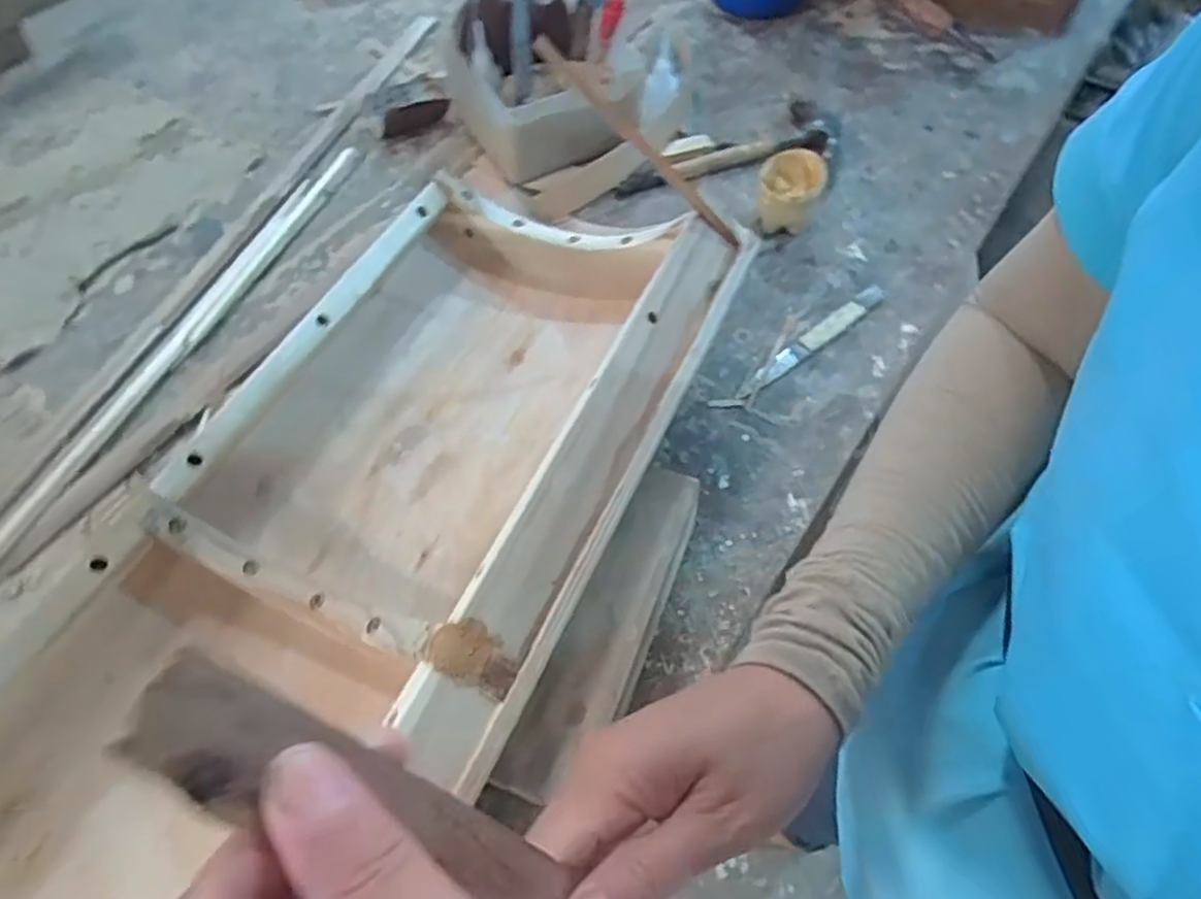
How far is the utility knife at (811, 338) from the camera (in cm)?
59.1
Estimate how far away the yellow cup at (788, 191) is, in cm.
64.5
